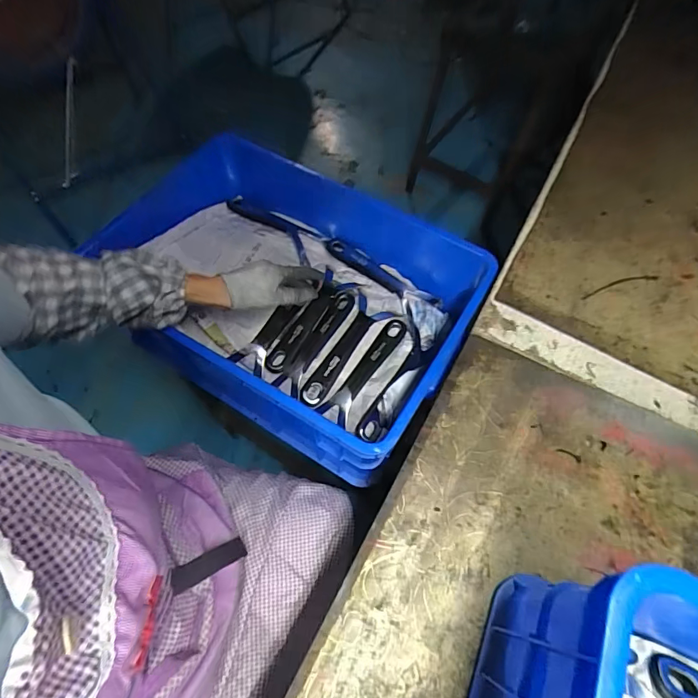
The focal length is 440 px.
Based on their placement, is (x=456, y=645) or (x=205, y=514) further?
(x=205, y=514)

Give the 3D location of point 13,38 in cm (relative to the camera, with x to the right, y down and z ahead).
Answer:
(-92.6, -85.9, 122.0)

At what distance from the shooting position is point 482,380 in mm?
510

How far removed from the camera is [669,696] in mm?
326

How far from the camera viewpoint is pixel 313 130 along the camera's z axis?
174.4 centimetres

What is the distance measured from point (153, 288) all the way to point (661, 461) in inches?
22.97

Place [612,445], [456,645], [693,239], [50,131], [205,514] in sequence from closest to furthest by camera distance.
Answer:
[456,645], [612,445], [205,514], [693,239], [50,131]

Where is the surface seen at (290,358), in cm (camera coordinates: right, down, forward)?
(-9.0, 1.4, 67.7)

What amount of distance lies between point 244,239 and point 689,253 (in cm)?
66.8

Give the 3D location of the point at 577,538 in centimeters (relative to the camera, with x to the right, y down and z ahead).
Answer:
(22.6, 18.7, 43.6)

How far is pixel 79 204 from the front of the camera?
145.1cm

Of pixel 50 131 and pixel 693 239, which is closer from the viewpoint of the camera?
pixel 693 239

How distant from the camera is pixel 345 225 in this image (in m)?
0.744

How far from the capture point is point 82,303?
46.2 cm

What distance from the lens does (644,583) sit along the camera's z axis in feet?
0.768

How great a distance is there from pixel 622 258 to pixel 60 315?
27.30 inches

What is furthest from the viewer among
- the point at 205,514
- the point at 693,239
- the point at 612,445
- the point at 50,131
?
the point at 50,131

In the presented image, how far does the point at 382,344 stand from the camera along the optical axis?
2.233 ft

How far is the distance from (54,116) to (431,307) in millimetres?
1325

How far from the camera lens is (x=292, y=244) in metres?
0.765

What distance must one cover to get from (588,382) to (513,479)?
0.510 feet

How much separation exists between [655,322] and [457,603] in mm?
416

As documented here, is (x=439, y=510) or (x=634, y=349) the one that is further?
(x=634, y=349)
